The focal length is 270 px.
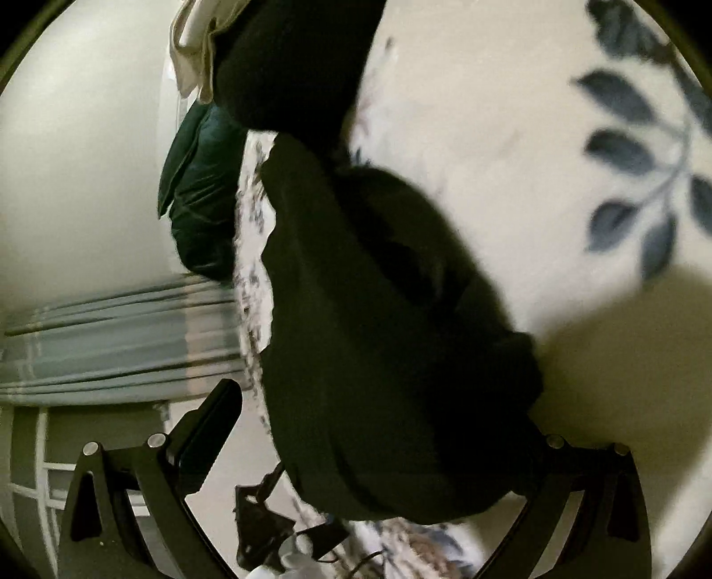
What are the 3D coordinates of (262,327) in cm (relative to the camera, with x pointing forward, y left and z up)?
(53.6, 18.9, -5.6)

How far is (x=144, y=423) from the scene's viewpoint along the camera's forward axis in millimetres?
1008

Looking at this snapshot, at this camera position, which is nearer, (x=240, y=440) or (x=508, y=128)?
(x=508, y=128)

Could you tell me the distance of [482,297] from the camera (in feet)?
0.28

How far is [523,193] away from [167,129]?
4.812 ft

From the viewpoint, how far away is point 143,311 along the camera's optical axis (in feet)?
4.30

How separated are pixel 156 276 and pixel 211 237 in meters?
0.80

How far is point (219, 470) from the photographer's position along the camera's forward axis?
36.16 inches

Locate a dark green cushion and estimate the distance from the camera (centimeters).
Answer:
(200, 201), 85.1 centimeters

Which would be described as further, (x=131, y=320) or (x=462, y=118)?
(x=131, y=320)

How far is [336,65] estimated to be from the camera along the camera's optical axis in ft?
0.37

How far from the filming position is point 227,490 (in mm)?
865

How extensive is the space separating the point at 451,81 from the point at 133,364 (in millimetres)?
1612

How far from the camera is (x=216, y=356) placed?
4.099 ft

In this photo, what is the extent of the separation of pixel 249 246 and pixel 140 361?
1102 millimetres

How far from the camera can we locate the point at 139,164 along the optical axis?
0.92 meters

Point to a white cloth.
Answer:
(192, 49)

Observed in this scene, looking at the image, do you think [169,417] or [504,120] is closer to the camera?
[504,120]

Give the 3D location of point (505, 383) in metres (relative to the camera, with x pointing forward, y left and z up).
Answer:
(0.070, -0.045, -0.025)
